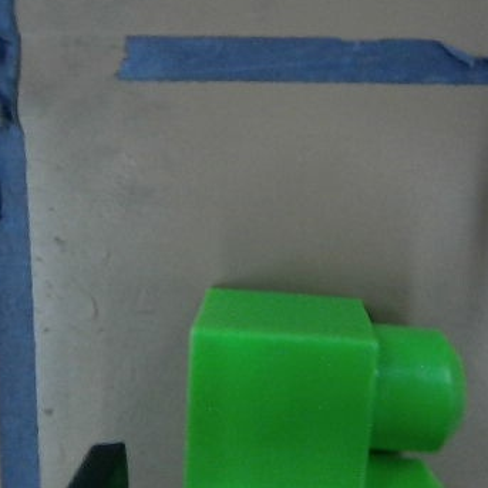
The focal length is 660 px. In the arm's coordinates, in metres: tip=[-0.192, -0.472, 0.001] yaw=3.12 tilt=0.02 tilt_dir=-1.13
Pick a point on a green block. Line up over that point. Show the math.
Green block: at (303, 387)
Going straight down, the gripper lands at: (324, 455)
Offset right in the picture ≈ -0.006 m
Offset up in the picture ≈ 0.027 m
Picture right, in the arm's axes = (cos(yaw), sin(yaw)) = (cos(3.12), sin(3.12)) = (-1.000, 0.022)
Picture up, in the arm's axes = (-sin(yaw), cos(yaw)) = (-0.022, -1.000)
Move = offset right * picture right + offset up * picture up = -0.006 * (-1.000, 0.022) + 0.027 * (-0.022, -1.000) = (0.005, -0.027) m
Goal = tip + move = (-0.192, -0.472) + (0.005, -0.027) = (-0.187, -0.499) m
Length of the move = sqrt(0.005^2 + (-0.027)^2) = 0.027 m
Lined up already (within 0.02 m)? 0.027 >= 0.02, so no
